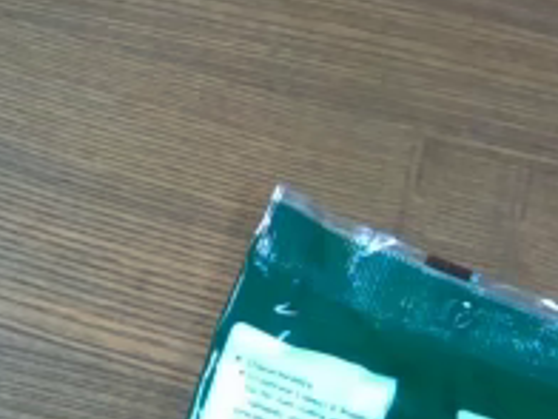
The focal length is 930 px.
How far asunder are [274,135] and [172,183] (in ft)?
0.125

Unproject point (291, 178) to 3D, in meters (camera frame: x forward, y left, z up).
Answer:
(0.308, -0.003, 0.010)

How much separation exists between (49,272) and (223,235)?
0.057 metres

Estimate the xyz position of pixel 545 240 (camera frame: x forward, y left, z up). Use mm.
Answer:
(322, -85, -10)

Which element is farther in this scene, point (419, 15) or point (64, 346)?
point (419, 15)

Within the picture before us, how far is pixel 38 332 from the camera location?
0.280m

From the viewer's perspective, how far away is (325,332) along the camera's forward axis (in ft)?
0.949

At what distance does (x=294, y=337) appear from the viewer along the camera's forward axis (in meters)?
0.287

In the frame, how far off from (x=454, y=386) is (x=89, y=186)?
0.417 feet

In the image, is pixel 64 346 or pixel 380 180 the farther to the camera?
pixel 380 180

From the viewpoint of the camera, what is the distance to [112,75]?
0.994ft

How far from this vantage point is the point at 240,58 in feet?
1.029

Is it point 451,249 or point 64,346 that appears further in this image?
point 451,249

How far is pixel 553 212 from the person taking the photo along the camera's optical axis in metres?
0.324

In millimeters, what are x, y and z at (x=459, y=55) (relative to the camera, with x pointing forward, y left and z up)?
(330, -60, 53)

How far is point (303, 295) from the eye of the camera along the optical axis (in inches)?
11.49

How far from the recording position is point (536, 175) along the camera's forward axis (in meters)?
0.326

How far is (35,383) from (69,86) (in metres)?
0.097

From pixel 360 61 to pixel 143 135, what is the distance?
0.079 m

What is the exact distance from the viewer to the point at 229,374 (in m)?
0.279

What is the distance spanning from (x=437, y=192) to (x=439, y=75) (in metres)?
0.041
